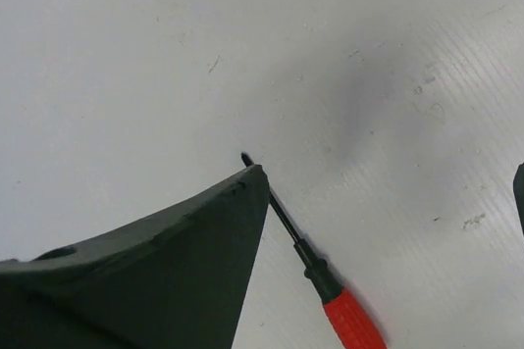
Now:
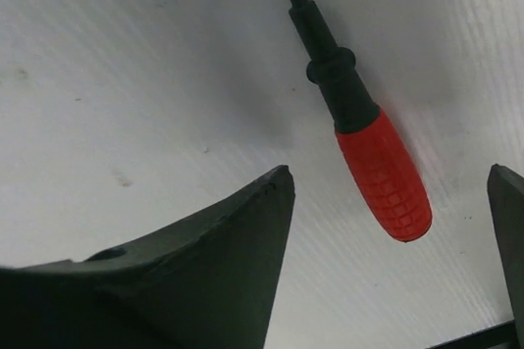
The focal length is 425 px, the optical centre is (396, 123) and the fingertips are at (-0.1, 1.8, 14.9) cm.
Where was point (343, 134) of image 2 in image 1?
[326, 304]
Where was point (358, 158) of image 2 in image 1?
[334, 318]
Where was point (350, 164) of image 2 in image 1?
[332, 323]
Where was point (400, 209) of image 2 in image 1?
out of view
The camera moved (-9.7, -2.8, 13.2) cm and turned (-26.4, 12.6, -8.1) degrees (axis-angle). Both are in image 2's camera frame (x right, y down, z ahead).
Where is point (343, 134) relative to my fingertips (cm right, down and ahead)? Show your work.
Same point in image 1: (326, 304)
Lens distortion: small
Without the rotation = (326, 304) rotated by (26.4, -12.6, 8.1) degrees = (222, 85)
Shift in x = 222 - 343 = -121 px
Pixels from centre = 222 - 396 = -174 px
Depth = (focal length × move right - pixels from centre × move ahead) / shift = (425 × (-9.7) - (-174) × 13.2) / (-121) = (-4122.5 - (-2296.8)) / (-121) = -1825.7 / (-121) = 15.1 cm
Right of the camera = (x - centre x) × depth / focal length = (343 - 396) × 15.1 / 425 = -1.9 cm
Down from the camera = (y - centre y) × depth / focal length = (134 - 123) × 15.1 / 425 = 0.4 cm
From the fingertips = (right, down, depth) - fingertips = (-1.9, 0.4, 15.1) - (-0.1, 1.8, 14.9) = (-1.8, -1.4, 0.2) cm
Between the fingers? maybe
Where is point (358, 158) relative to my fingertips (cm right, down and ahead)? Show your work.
Same point in image 1: (334, 318)
Lens distortion: small
Without the rotation = (334, 318) rotated by (26.4, -12.6, 8.1) degrees = (230, 98)
Shift in x = 230 - 358 = -128 px
Pixels from centre = 230 - 396 = -166 px
Depth = (focal length × move right - pixels from centre × move ahead) / shift = (425 × (-9.7) - (-166) × 13.2) / (-128) = (-4122.5 - (-2191.2)) / (-128) = -1931.3 / (-128) = 15.1 cm
Right of the camera = (x - centre x) × depth / focal length = (358 - 396) × 15.1 / 425 = -1.4 cm
Down from the camera = (y - centre y) × depth / focal length = (158 - 123) × 15.1 / 425 = 1.2 cm
From the fingertips = (right, down, depth) - fingertips = (-1.4, 1.2, 15.1) - (-0.1, 1.8, 14.9) = (-1.3, -0.6, 0.2) cm
Between the fingers? maybe
